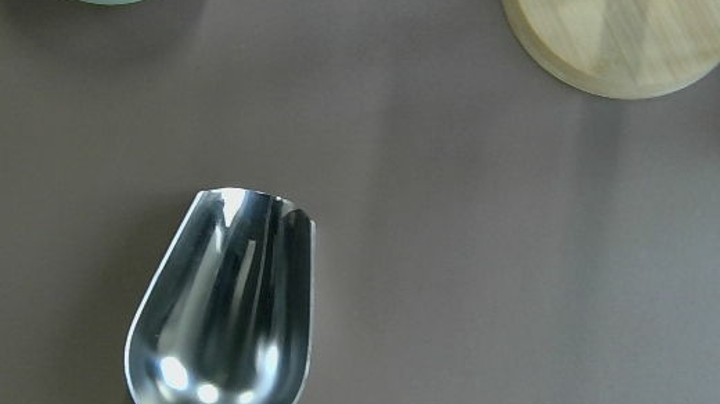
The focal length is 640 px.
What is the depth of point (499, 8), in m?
0.39
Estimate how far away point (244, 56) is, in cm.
39.8
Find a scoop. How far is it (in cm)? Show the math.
Position in the image: (244, 249)
Endpoints: (126, 373), (303, 384)
Span in the image = √((303 - 126)² + (384 - 373)²) = 177 px
Physical span ≈ 9.4 cm
Distance = focal length × physical span / span in the image = 640 × 9.4 / 177 = 34.0 cm
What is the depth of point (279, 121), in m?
0.39
